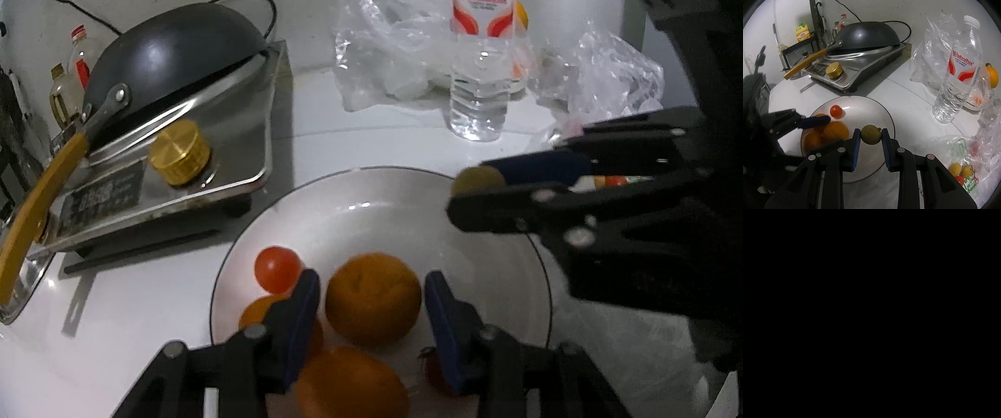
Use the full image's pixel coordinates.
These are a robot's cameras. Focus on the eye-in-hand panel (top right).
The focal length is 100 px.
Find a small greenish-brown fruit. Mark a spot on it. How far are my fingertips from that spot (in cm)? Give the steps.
Where the fingertips would meet: pixel (871, 132), depth ≈ 12.9 cm
Small greenish-brown fruit: pixel (871, 134), depth ≈ 10.8 cm
Ahead = object depth - fingertip depth = 10.8 - 12.9 = -2.1 cm
Right of the fingertips ≈ 0.0 cm
Down from the fingertips ≈ -0.3 cm
Straight-line distance = √(ahead² + right² + down²) = √((-2.1)² + 0.0² + (-0.3)²) = 2.1 cm
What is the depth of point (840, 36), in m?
0.299
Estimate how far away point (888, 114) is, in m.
0.174
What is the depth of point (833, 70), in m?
0.197
